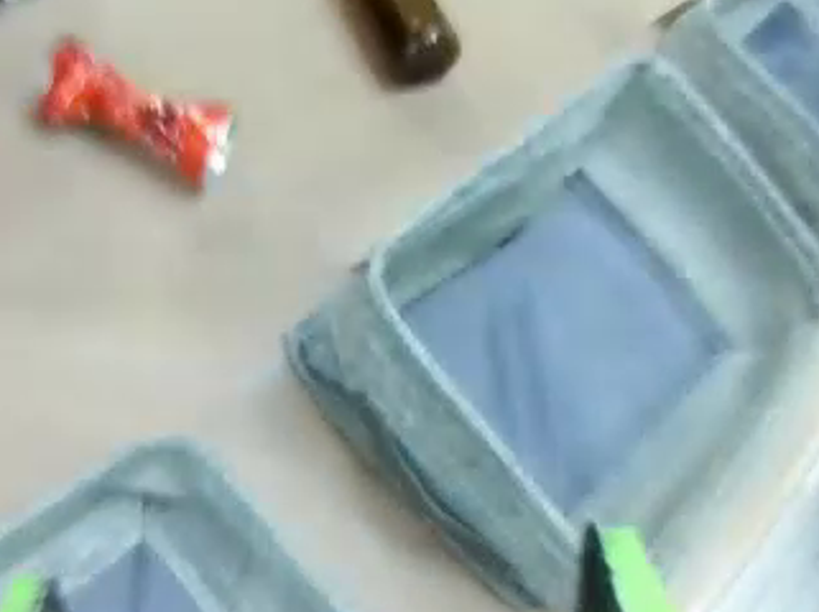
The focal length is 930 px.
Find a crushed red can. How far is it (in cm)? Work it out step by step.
Position in the image: (184, 133)
Opposite edges: (51, 78), (227, 153)
Apparent size = sqrt((227 - 51)**2 + (153 - 78)**2) = 191 px
True size ~ 11.6 cm
Depth = focal length * true size / apparent size = 930 * 11.6 / 191 = 56.5 cm
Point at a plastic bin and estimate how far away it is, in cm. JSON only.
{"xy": [570, 345], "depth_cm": 55.9}
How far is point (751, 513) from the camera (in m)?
0.543
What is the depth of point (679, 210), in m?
0.584
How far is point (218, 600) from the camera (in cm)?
45.4
